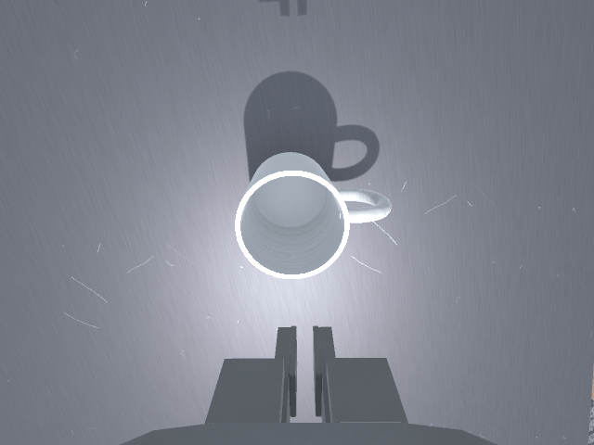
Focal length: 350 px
**How far into the scene is the mug at (299, 217), counting from the camera?**
30.7cm.

**How far into the scene is the surface at (303, 181), counting from the camera?**
29.7cm.

**How far into the scene is the surface at (413, 144), counting from the camera?**
29.5cm.

**How far into the scene is the surface at (92, 9), counting from the camera?**
25.8cm.

